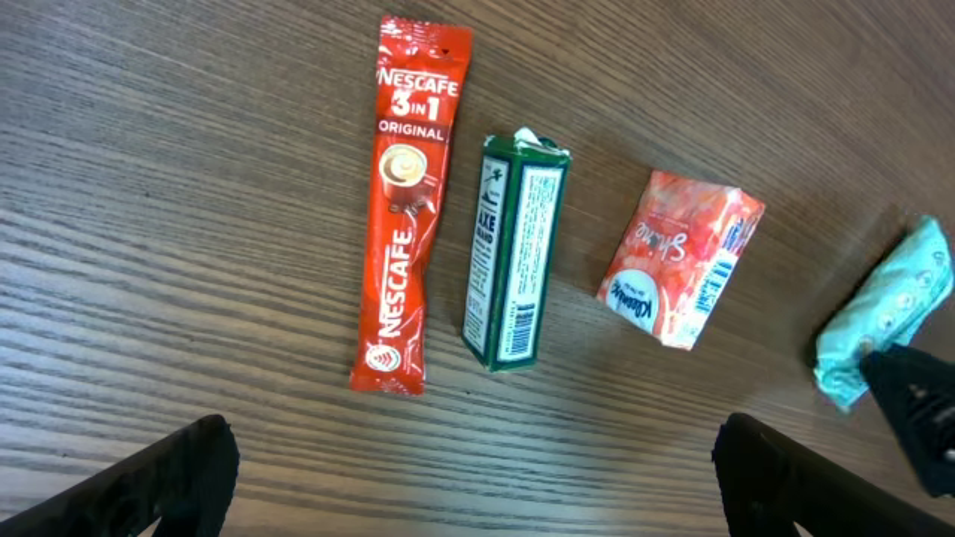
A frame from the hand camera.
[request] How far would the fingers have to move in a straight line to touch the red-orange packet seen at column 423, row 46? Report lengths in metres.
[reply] 0.143m.
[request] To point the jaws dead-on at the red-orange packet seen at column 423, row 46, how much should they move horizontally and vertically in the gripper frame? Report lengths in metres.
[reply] Left: 0.020m and up: 0.068m.
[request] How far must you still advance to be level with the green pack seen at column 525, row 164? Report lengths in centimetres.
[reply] 10.9cm.
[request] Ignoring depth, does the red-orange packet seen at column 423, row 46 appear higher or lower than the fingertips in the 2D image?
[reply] Higher.
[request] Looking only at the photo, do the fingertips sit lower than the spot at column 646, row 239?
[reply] Yes.
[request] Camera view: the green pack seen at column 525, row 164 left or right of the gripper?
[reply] Right.
